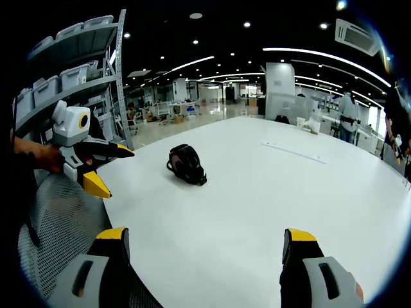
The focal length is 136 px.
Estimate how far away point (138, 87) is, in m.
4.675
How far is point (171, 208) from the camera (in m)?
0.257
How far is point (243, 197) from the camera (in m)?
0.274
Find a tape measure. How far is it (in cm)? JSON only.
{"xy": [186, 163], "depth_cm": 31.1}
